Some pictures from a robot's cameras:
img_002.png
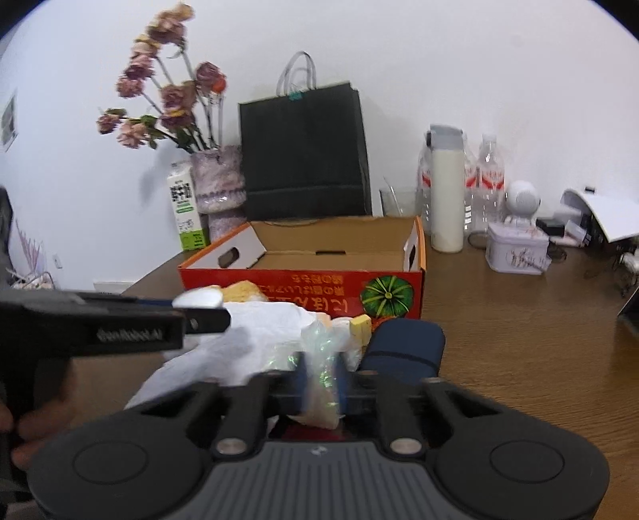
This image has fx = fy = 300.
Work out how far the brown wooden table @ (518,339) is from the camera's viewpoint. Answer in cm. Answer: Approx. 27.3 cm
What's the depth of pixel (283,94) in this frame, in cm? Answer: Approx. 56.5 cm
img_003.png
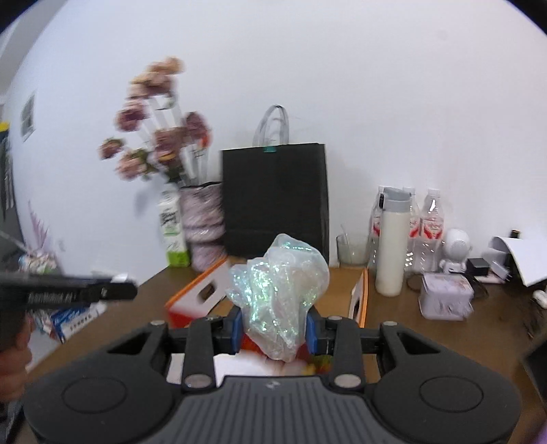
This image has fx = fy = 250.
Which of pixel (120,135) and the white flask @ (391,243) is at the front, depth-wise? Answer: The white flask @ (391,243)
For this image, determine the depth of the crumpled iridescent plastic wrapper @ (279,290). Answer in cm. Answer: Approx. 11.6 cm
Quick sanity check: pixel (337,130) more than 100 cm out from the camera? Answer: No
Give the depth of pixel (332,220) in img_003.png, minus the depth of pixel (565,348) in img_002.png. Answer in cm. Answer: 40.3 cm
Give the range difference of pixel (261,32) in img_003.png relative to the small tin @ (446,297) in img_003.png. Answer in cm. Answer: Approx. 11.6 cm
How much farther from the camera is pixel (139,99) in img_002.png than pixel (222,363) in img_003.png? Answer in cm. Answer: 33.7 cm
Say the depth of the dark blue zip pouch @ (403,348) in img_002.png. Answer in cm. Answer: Approx. 25.0 cm
